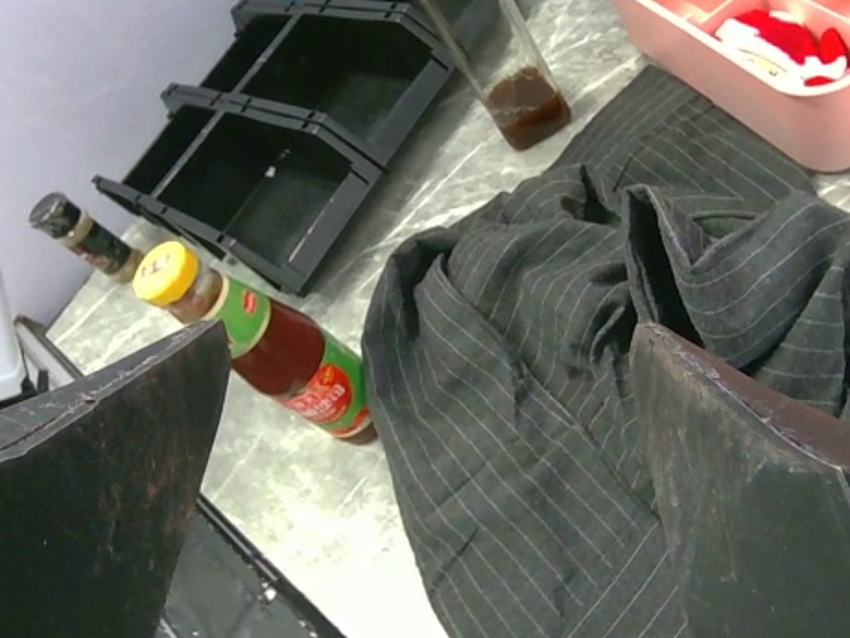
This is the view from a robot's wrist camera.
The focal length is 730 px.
Query: Align with the dark striped cloth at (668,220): left or right?
Result: That's right.
Query: gap between jaw tips and the yellow cap at (168,270) in m?
Result: About 0.252 metres straight-line.
